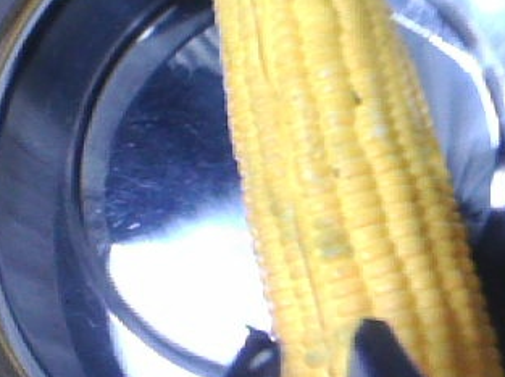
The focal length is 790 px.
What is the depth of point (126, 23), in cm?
24.0
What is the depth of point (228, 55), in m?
0.184
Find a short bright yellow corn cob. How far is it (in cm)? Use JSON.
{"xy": [354, 216], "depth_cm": 15.5}
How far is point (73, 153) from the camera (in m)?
0.236
